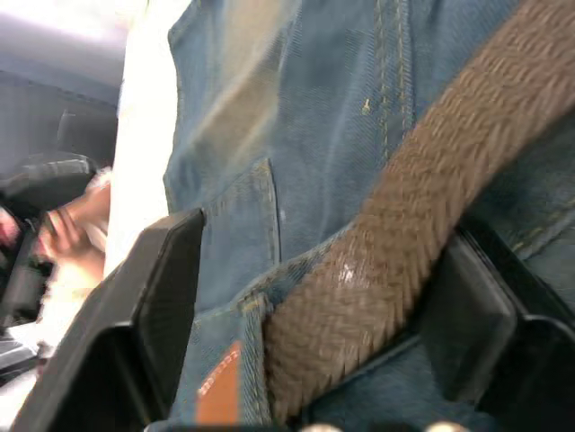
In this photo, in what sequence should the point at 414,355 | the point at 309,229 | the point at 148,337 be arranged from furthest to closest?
the point at 309,229 > the point at 414,355 > the point at 148,337

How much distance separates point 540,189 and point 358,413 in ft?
0.220

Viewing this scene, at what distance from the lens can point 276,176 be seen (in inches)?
6.09

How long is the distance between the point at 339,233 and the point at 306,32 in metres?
0.092

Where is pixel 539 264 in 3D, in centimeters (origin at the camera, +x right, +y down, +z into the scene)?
(5.3, 1.1, 7.2)

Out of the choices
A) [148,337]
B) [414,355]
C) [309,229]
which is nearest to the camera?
[148,337]

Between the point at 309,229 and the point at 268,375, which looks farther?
the point at 309,229

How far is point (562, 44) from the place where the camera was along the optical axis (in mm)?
63

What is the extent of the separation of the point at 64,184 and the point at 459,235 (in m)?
0.194

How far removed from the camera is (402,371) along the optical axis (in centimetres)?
8.4

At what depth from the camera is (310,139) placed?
135 millimetres

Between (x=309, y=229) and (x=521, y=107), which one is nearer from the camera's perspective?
(x=521, y=107)

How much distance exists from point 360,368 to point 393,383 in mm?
11

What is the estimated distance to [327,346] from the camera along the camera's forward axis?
0.270 ft

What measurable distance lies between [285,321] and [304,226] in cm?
4.3

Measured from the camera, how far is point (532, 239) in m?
0.073

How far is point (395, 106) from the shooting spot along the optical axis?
0.098 metres

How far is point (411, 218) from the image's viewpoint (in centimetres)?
7.3

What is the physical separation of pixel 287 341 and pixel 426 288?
38 millimetres

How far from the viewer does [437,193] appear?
0.230 feet

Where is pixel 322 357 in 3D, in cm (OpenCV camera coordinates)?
(0.9, 3.4, 8.2)

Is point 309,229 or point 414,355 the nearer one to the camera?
point 414,355

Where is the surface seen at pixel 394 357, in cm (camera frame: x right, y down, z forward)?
(2.7, 3.7, 8.8)
